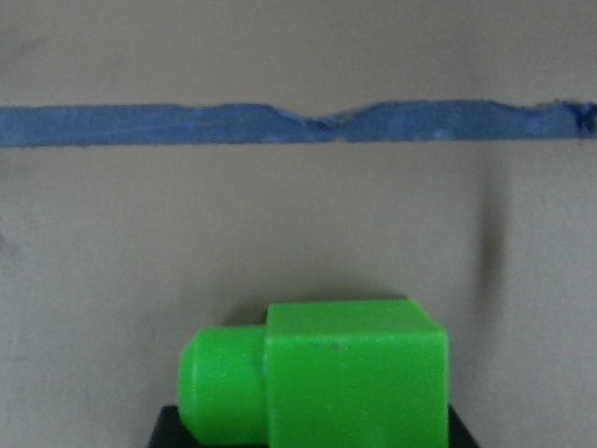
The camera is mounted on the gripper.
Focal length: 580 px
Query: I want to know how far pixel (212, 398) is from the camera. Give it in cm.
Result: Approximately 12.6 cm.
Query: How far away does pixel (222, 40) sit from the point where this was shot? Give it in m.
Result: Its depth is about 0.143 m.
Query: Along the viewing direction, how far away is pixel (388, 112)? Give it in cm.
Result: Approximately 14.7 cm.
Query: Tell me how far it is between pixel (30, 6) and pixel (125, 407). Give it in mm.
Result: The distance is about 105 mm.
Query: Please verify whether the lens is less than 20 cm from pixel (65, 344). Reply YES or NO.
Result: YES
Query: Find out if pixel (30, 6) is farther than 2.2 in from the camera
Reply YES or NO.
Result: YES
